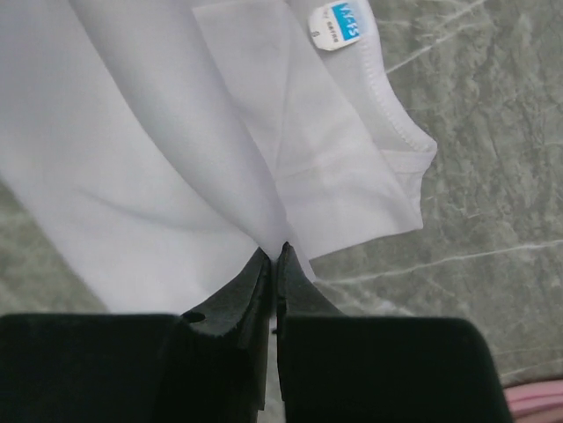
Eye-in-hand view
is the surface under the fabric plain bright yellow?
No, it's grey with pale, marble-like veins.

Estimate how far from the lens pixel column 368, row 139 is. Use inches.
8.5 inches

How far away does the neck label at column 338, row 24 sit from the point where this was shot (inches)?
7.8 inches

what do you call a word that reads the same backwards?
a palindrome

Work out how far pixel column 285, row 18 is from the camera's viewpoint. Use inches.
7.6 inches

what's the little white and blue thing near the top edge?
a clothing tag

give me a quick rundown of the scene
A dark two-fingered gripper is pinching a piece of white clothing and pulling part of it up. The rest of the garment lies on a grey veined surface, and something pink shows at the bottom right corner.

